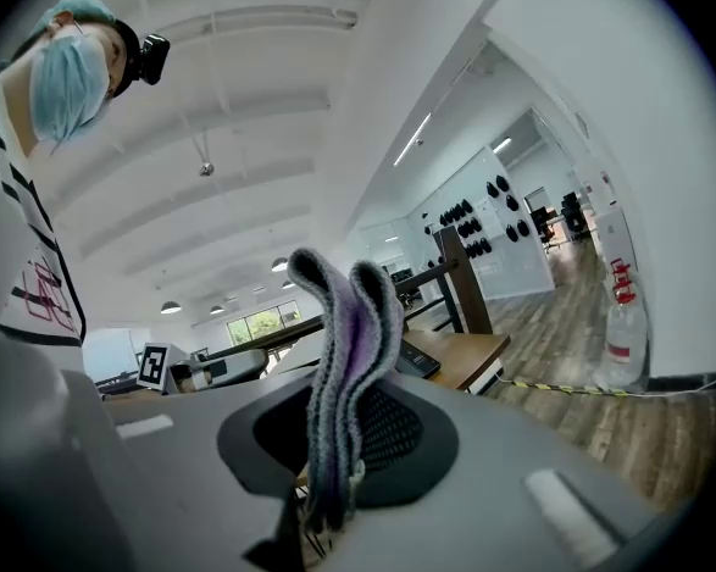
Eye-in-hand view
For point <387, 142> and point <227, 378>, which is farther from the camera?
Point <387, 142> is the farther one.
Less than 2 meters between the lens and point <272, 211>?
No
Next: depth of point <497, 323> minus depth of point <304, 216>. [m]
About -2.66 meters.
